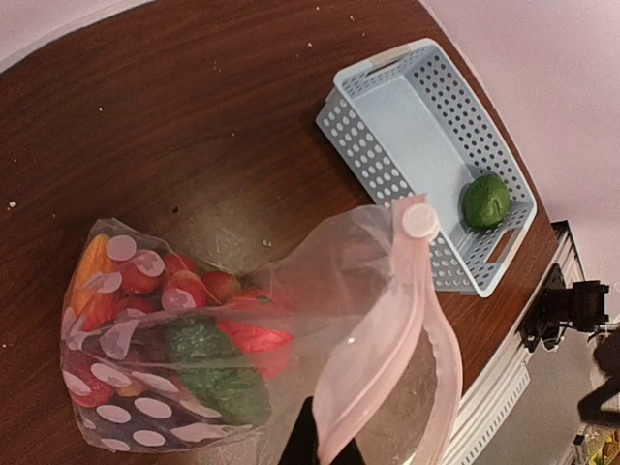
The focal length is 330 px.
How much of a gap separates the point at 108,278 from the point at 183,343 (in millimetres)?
83

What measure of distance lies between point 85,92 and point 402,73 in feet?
1.402

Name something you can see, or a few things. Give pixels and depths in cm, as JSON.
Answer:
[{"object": "zipper", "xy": [419, 222], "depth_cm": 13.4}]

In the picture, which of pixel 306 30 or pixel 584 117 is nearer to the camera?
pixel 306 30

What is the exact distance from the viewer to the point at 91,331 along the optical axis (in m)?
0.179

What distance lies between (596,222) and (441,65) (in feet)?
1.645

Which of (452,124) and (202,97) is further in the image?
(452,124)

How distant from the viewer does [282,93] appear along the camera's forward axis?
363 mm

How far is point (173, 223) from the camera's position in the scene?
0.977 feet

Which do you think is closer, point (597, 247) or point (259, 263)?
point (259, 263)

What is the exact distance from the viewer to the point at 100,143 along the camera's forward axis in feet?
0.900

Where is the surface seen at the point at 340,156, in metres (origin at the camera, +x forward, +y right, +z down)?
(0.382, 0.026, -0.104)

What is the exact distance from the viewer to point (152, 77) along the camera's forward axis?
0.993 ft

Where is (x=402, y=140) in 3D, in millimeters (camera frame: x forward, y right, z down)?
(423, 115, -140)

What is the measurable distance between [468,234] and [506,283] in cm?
12.4

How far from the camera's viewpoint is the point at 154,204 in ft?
0.958

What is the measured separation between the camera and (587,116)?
0.437 metres

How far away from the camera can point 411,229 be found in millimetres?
133
